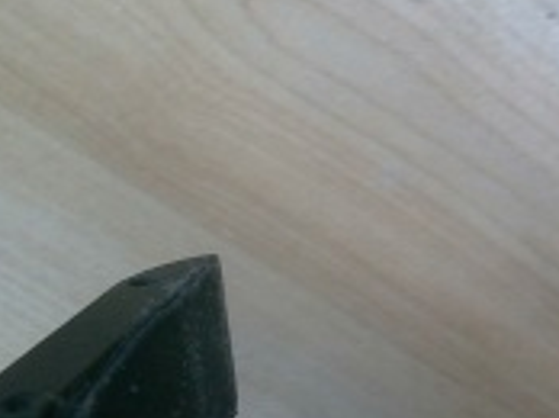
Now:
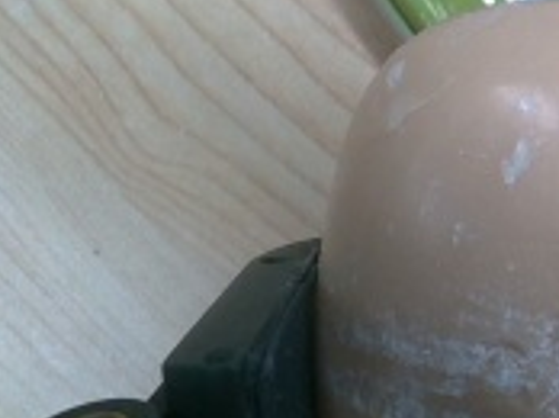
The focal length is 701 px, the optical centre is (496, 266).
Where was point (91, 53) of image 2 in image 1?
out of view
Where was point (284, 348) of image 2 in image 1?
on the gripper
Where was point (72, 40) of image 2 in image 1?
out of view
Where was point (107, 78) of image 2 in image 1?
out of view
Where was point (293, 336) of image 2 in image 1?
on the gripper
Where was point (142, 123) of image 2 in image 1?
out of view
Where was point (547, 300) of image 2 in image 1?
out of view
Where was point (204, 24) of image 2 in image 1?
out of view
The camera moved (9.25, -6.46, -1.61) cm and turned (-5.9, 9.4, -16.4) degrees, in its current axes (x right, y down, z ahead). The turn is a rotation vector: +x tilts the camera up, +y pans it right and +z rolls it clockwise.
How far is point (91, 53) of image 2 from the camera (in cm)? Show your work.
In image 1: out of view, so can't triangulate
Depth ≈ 14.8 cm
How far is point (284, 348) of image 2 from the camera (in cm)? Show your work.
In image 1: it moves with the camera, so can't triangulate
Depth ≈ 7.4 cm
